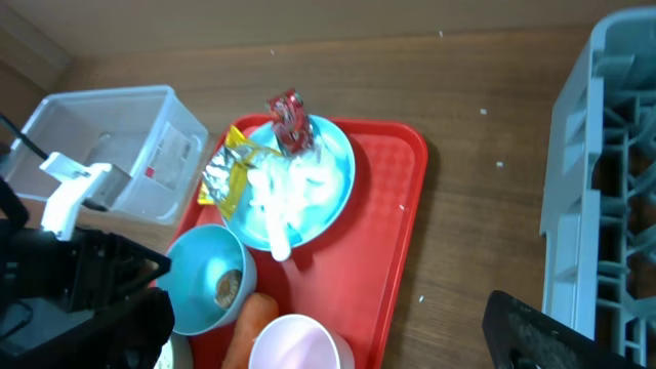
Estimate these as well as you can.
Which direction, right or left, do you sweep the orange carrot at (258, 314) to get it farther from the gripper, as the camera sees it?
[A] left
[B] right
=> A
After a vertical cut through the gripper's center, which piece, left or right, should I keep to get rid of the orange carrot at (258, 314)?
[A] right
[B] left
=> A
